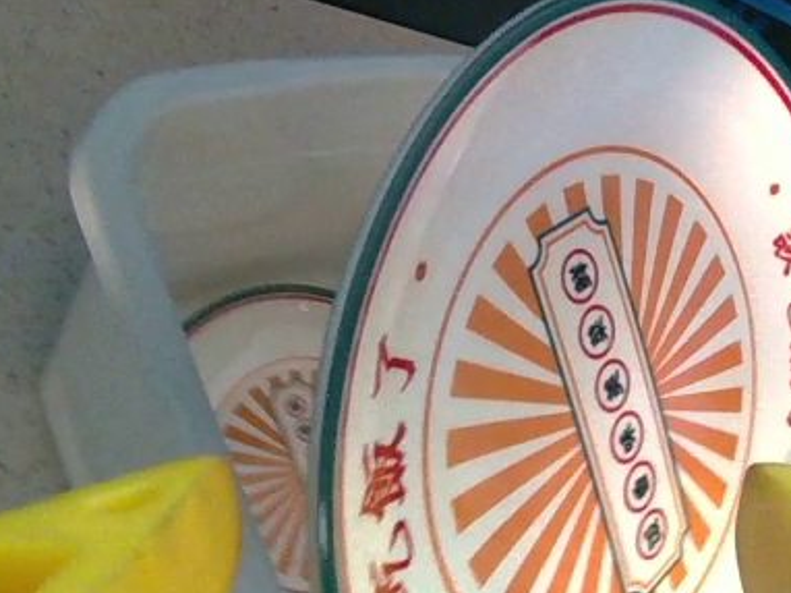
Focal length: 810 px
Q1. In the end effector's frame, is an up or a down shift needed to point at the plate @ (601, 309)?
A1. down

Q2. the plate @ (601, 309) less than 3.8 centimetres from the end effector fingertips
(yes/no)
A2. no

